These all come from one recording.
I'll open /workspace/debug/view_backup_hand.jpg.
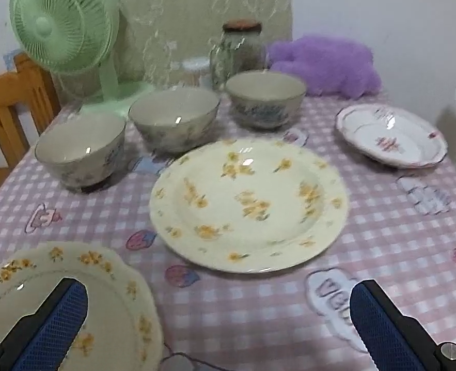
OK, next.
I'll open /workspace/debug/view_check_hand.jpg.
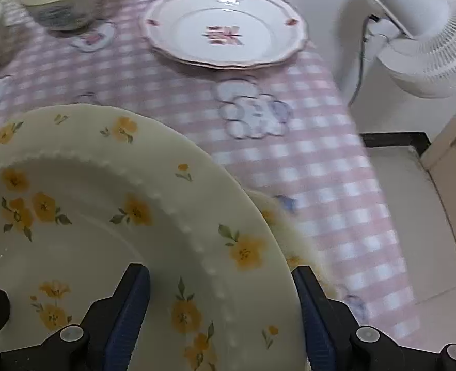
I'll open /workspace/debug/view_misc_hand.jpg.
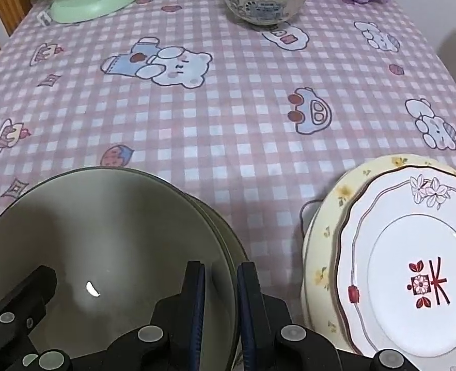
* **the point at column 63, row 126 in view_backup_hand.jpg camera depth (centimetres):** 40
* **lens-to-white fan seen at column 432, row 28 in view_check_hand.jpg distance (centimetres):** 42
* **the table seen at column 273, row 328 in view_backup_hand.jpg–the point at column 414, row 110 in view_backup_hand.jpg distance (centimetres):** 72
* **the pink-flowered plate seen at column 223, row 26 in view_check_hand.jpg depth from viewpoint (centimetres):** 34
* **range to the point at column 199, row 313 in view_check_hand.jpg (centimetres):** 10
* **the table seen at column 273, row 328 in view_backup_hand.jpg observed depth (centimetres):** 24
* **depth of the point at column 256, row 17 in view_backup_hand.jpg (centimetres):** 59
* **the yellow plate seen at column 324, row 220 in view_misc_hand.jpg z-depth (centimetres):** 21
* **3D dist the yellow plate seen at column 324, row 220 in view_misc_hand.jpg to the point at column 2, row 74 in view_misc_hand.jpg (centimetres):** 45
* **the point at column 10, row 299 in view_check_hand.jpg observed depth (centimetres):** 12
